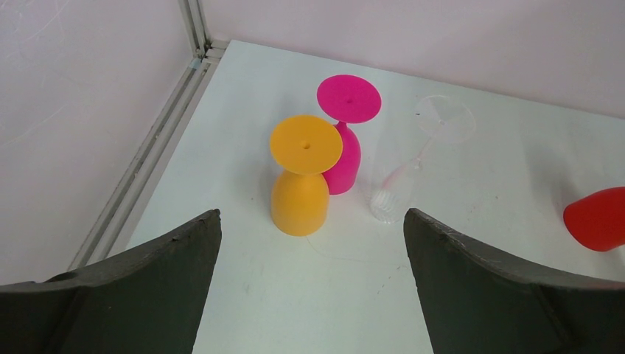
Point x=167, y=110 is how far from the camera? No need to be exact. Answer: 585 millimetres
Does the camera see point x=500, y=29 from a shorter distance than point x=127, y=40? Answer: no
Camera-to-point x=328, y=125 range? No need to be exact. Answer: 340 millimetres
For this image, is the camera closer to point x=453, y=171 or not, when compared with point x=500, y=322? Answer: no
